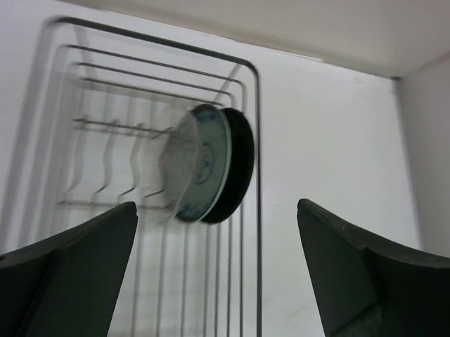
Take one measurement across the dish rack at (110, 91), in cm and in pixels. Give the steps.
True size ≈ 34.8 cm
Opposite edges: (10, 175), (260, 179)
Size in pixels = √((260 − 10)² + (179 − 175)²) = 250 px
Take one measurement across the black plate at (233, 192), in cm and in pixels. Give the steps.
True size ≈ 12.6 cm
Opposite edges: (222, 220), (242, 113)
Size in pixels = √((242 − 222)² + (220 − 113)²) = 109 px
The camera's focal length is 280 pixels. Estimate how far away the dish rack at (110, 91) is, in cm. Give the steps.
Depth = focal length × true size / size in pixels = 280 × 34.8 / 250 = 39.0 cm
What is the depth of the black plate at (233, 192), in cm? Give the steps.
Depth = focal length × true size / size in pixels = 280 × 12.6 / 109 = 32.4 cm
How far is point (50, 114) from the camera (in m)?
0.376
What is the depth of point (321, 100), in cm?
54.6
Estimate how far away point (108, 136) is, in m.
0.395
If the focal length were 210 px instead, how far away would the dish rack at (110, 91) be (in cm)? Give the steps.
Depth = focal length × true size / size in pixels = 210 × 34.8 / 250 = 29.2 cm
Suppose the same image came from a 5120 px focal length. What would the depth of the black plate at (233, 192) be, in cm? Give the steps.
Depth = focal length × true size / size in pixels = 5120 × 12.6 / 109 = 591.9 cm
